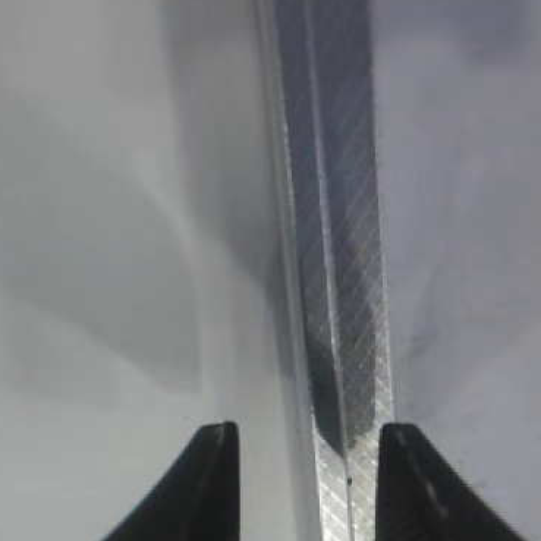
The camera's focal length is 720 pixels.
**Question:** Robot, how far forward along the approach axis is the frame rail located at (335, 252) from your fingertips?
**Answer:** around 1.3 inches

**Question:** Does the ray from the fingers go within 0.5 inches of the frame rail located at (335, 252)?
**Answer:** nope

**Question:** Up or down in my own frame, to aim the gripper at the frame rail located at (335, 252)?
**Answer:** up

